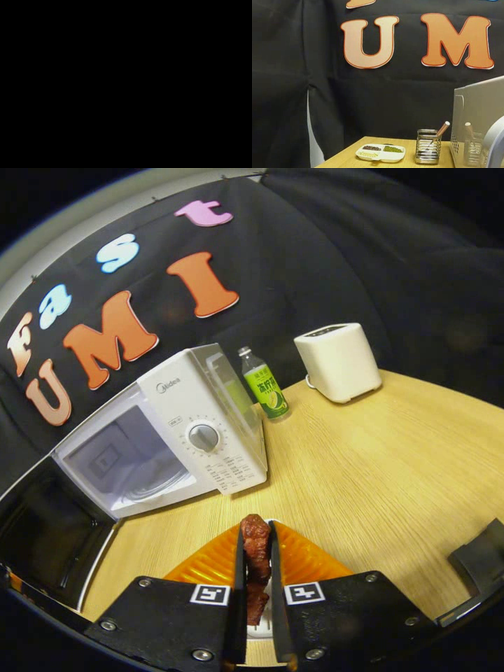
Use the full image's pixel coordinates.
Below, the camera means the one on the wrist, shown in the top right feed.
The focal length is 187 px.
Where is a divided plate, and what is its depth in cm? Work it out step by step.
Position in the image: (380, 152)
Endpoints: (355, 151), (405, 153)
Size in the image = sqrt((405 - 355)^2 + (153 - 151)^2) = 50 px
Physical size: about 17.1 cm
Depth = focal length * physical size / size in the image = 187 * 17.1 / 50 = 64.0 cm
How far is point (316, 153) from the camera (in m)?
1.092
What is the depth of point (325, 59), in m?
1.029
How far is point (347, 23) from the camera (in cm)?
94.9
